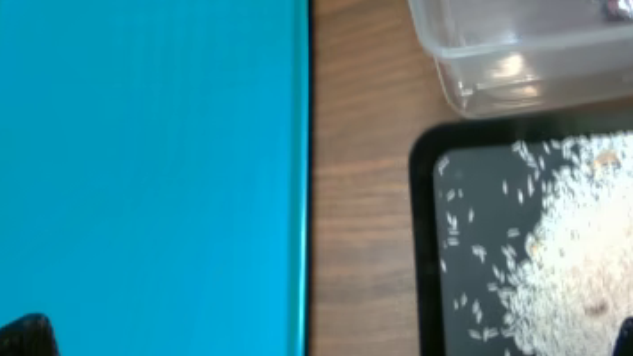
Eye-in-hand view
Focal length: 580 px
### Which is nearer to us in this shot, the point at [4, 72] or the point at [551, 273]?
point at [551, 273]

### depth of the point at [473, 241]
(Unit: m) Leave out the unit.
0.361

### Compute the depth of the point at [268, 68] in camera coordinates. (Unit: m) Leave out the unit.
0.416

